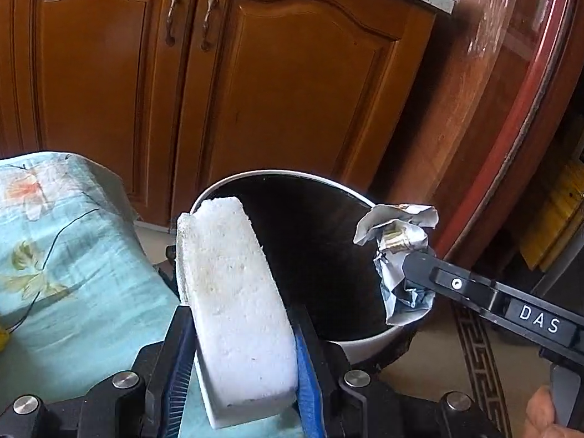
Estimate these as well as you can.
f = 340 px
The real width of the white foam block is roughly three centimetres.
